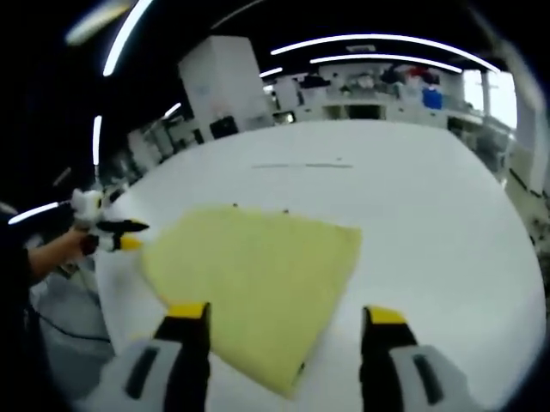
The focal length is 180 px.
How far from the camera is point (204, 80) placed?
198.8 cm

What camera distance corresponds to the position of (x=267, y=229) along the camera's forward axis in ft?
0.893

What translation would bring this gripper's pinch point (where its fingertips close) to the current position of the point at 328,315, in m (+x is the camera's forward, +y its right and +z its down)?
(0.026, 0.033, 0.035)

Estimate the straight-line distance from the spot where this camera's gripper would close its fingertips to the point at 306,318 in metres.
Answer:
0.050

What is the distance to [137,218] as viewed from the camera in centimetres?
50.7

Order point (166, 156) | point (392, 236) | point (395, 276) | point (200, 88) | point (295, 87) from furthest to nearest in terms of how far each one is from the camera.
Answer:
point (166, 156), point (200, 88), point (295, 87), point (392, 236), point (395, 276)

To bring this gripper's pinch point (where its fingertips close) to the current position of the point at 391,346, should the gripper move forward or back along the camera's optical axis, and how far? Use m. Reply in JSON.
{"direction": "back", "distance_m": 0.072}

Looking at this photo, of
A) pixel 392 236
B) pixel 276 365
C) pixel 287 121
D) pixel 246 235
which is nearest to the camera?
pixel 276 365

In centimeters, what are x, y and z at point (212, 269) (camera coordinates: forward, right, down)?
(23.8, -9.9, 6.7)

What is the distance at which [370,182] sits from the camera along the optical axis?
0.312 meters

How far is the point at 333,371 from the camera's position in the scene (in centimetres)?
11.0

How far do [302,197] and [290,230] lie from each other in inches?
3.55

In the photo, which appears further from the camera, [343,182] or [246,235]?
[343,182]

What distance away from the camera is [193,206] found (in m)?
0.421

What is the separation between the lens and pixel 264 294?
190mm

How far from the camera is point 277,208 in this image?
0.318m

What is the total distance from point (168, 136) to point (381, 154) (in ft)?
20.574

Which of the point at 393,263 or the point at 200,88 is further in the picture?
the point at 200,88

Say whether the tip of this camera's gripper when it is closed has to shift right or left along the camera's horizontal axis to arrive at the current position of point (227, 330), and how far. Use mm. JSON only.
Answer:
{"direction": "left", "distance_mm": 70}

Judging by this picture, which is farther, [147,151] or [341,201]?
[147,151]

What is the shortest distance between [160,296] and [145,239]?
0.235m

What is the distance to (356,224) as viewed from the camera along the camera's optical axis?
239 mm

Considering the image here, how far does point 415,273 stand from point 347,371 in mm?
126

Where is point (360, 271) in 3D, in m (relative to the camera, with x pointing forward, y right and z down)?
(0.182, 0.087, 0.055)

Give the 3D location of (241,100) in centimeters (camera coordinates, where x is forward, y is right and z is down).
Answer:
(231.5, -63.6, -190.5)

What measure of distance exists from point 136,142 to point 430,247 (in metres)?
6.286

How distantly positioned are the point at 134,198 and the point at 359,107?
3242mm
